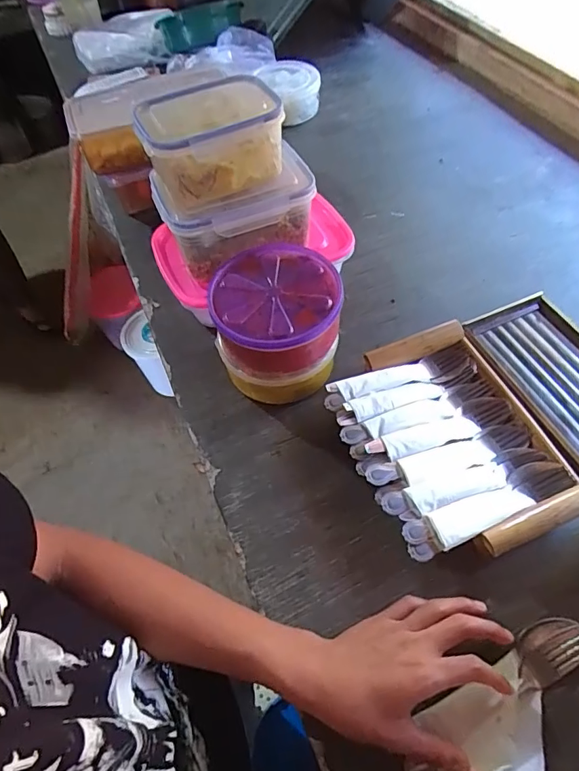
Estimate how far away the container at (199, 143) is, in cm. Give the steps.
Opposite edges: (149, 158), (285, 114)
Physical size ≈ 15.5 cm
Size in the image = √((285 − 149)² + (158 − 114)²) = 143 px
Focal length ≈ 470 px
Depth = focal length × physical size ÷ size in the image = 470 × 15.5 ÷ 143 = 50.9 cm
